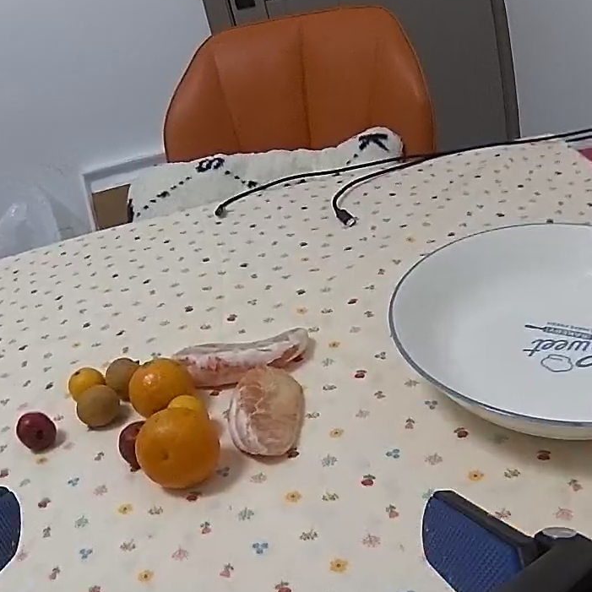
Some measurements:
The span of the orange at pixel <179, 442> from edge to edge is 0.04 m.
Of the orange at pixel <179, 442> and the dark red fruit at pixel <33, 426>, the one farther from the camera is the dark red fruit.
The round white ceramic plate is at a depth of 0.34 m.
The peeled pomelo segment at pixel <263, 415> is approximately 0.04 m in width.
